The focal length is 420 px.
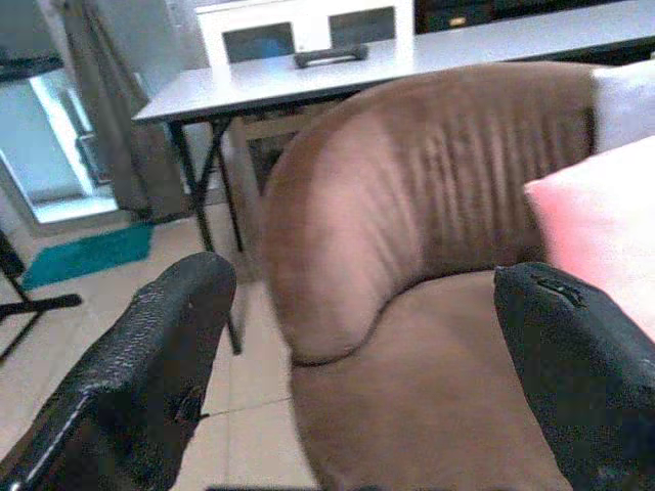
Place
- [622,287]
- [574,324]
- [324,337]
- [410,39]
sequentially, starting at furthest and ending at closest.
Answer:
[410,39] → [324,337] → [622,287] → [574,324]

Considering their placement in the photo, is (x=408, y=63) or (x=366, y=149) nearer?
(x=366, y=149)

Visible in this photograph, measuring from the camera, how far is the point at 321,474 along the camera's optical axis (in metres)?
0.56

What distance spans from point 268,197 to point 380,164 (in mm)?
205

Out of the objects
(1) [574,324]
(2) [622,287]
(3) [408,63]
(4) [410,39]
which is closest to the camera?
(1) [574,324]

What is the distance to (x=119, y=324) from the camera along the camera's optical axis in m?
0.07

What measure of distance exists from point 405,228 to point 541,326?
2.214 ft

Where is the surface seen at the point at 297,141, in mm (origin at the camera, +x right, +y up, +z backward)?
(-56, 176, -717)

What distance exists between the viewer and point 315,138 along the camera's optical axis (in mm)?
703

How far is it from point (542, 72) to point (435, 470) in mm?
702

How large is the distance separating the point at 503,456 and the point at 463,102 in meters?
0.57

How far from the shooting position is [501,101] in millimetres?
754

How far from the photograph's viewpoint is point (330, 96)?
879 mm

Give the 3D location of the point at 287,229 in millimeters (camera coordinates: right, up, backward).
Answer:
(-62, 21, -604)

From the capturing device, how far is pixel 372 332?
27.50 inches

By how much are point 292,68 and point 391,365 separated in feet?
2.82

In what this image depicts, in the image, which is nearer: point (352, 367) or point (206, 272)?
point (206, 272)

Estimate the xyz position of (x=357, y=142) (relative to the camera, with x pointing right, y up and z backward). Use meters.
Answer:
(0.047, 0.173, -0.711)

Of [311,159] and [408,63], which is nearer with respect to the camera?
[311,159]

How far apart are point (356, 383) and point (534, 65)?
667mm

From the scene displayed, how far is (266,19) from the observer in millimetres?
1341

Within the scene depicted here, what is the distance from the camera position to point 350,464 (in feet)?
1.74

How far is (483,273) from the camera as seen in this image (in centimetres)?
79.7
